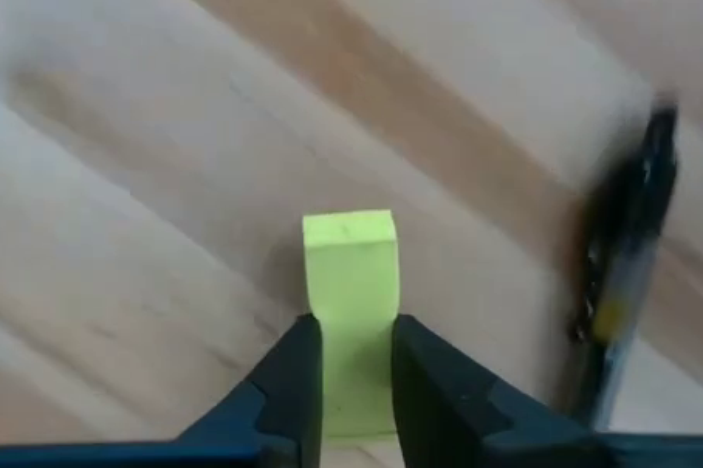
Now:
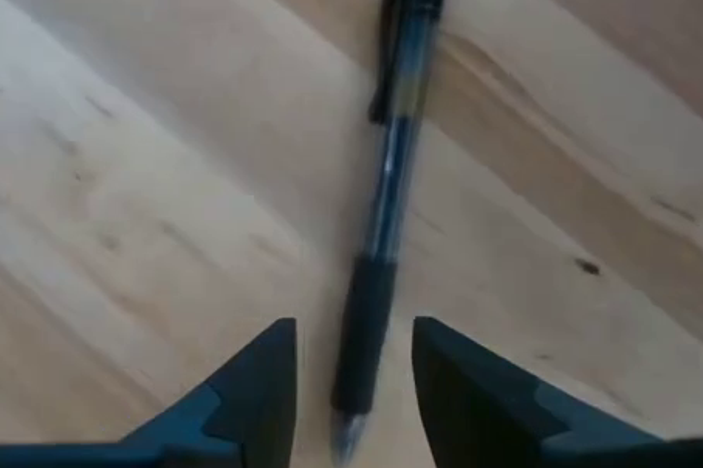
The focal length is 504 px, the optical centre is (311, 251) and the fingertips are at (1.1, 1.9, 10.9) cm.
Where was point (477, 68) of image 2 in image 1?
[689, 274]
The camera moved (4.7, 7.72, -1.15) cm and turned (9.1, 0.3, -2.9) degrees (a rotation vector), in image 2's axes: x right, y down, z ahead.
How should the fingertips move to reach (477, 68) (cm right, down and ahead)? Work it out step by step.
Same point in image 1: (689, 274)
Lens distortion: small
With the camera's turn undone = (689, 274) rotated by (-9.1, -0.3, 2.9) degrees = (690, 375)
Shift in y = 375 - 68 = 307 px
Pixels from centre = 375 - 251 = 124 px
Depth = (focal length · move down - pixels from centre · move ahead) / shift = (504 · 7.72 - 124 · (-1.15)) / 307 = (3890.88 - (-142.6)) / 307 = 4033.48 / 307 = 13.1 cm
Right of the camera = (x - centre x) · depth / focal length = (477 - 311) · 13.1 / 504 = 4.3 cm
Down from the camera = (y - centre y) · depth / focal length = (68 - 251) · 13.1 / 504 = -4.8 cm
Offset = (right, down, depth) - fingertips = (4.3, -4.8, 13.1) - (1.1, 1.9, 10.9) = (3.2, -6.7, 2.2) cm
Between the fingers? no
